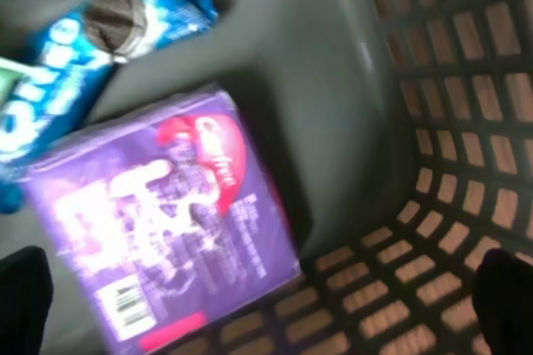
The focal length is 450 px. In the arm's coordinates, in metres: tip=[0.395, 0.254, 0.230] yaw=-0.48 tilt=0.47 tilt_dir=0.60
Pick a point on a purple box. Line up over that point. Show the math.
Purple box: pixel (150, 191)
Where the gripper would land: (193, 163)
Error right in the picture ~ -0.023 m
Error up in the picture ~ -0.015 m
Picture right, in the arm's axes = (cos(yaw), sin(yaw)) = (cos(-0.48), sin(-0.48)) = (0.887, -0.462)
Picture up, in the arm's axes = (-sin(yaw), cos(yaw)) = (0.462, 0.887)
Move = error right * picture right + error up * picture up = -0.023 * (0.887, -0.462) + (-0.015) * (0.462, 0.887) = (-0.027, -0.003) m
Goal = tip + move = (0.395, 0.254) + (-0.027, -0.003) = (0.368, 0.251) m
Length of the move = sqrt((-0.027)**2 + (-0.003)**2) = 0.027 m
Lined up before the move (within 0.02 m)? 0.027 >= 0.02, so no
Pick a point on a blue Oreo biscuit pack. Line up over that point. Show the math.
Blue Oreo biscuit pack: pixel (153, 10)
Where the gripper would land: (193, 163)
Error right in the picture ~ -0.022 m
Error up in the picture ~ 0.087 m
Picture right, in the arm's axes = (cos(yaw), sin(yaw)) = (cos(-0.48), sin(-0.48)) = (0.887, -0.462)
Picture up, in the arm's axes = (-sin(yaw), cos(yaw)) = (0.462, 0.887)
Move = error right * picture right + error up * picture up = -0.022 * (0.887, -0.462) + 0.087 * (0.462, 0.887) = (0.021, 0.087) m
Goal = tip + move = (0.395, 0.254) + (0.021, 0.087) = (0.416, 0.341) m
Length of the move = sqrt(0.021**2 + 0.087**2) = 0.089 m
Lined up before the move (within 0.02 m)? 0.089 >= 0.02, so no
